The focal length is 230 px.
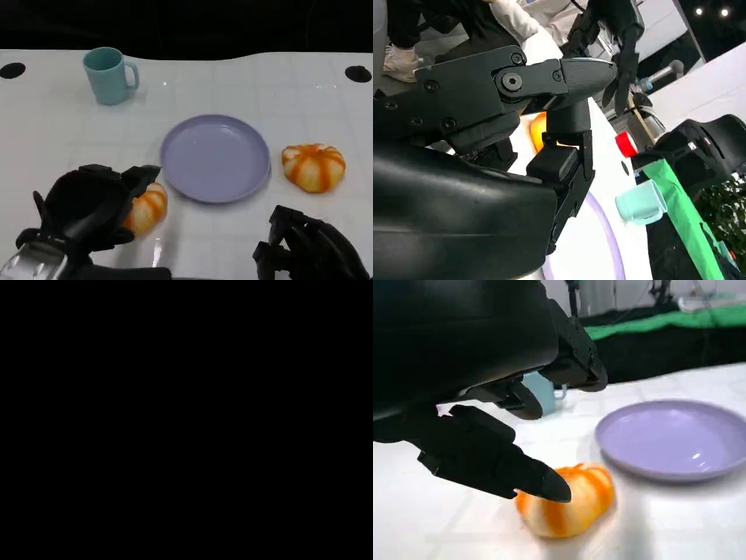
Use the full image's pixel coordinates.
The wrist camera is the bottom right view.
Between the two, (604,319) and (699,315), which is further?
(604,319)

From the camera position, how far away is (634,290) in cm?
171.5

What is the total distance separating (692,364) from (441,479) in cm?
81.0

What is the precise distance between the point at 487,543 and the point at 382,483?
0.844 feet

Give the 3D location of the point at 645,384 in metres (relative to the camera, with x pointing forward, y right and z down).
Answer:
(0.545, 0.198, -0.088)

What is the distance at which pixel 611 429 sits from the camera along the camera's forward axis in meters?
0.366

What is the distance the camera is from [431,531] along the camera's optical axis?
258 millimetres

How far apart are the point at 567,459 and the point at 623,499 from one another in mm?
107

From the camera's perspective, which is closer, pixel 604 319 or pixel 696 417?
pixel 696 417

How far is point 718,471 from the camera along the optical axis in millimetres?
223

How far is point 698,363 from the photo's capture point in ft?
2.525

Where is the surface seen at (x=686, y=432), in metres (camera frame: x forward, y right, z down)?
(0.332, 0.180, 0.017)

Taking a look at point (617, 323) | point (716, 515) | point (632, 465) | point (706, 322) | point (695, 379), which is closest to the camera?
point (716, 515)

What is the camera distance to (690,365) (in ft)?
2.549

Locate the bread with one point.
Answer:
[584, 505]

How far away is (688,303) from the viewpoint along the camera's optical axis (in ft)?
3.356

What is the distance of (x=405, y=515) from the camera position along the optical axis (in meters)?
0.288

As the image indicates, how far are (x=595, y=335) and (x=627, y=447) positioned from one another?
1.915 feet
